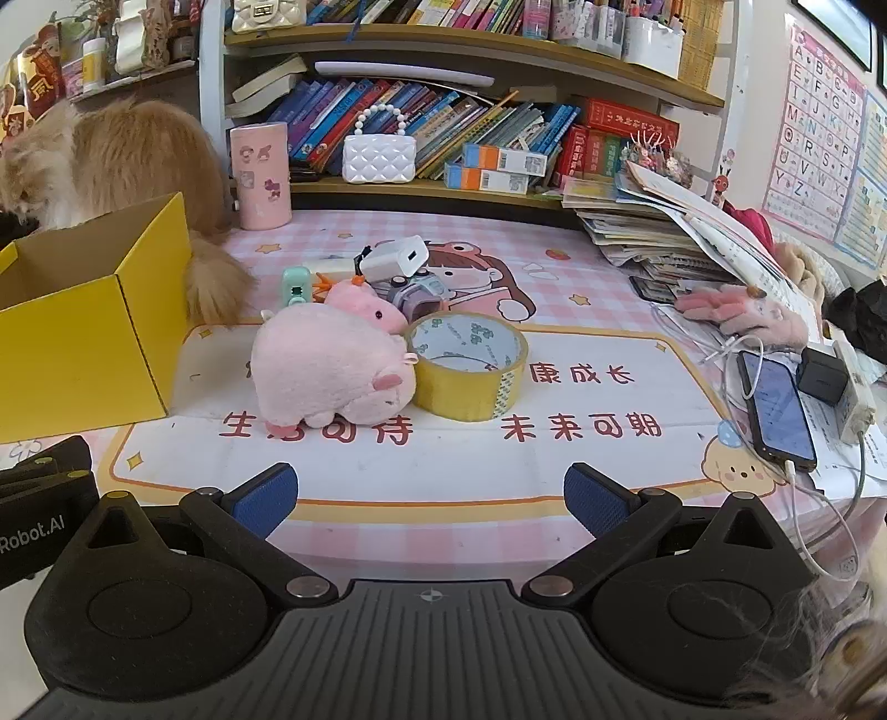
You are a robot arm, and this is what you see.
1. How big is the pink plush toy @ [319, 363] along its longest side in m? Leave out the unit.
0.104
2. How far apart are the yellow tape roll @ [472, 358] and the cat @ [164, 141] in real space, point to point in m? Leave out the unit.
0.484
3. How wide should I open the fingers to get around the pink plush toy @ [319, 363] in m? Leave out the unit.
0.073
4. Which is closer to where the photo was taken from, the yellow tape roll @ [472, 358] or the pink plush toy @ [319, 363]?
pink plush toy
